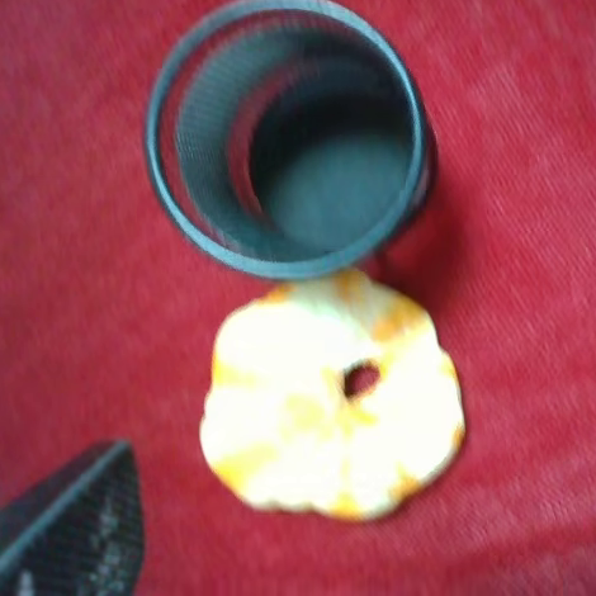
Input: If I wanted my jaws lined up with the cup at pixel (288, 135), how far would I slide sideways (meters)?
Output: Should be 0.050 m left.
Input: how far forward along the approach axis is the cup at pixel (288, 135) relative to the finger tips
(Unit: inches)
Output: Approximately 8.4 in.
